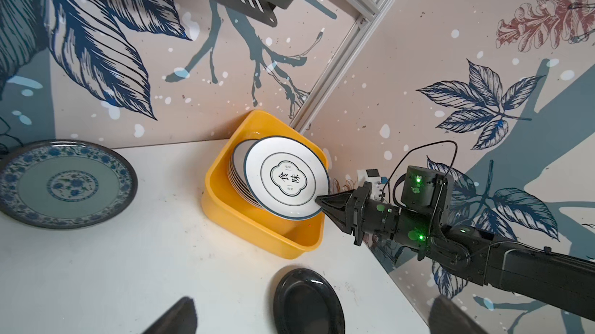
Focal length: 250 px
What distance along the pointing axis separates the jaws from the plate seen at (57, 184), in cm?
24.3

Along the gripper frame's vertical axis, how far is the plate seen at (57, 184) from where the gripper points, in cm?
8.8 down

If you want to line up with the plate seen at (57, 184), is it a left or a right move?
left

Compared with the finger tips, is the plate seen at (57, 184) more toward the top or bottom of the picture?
top

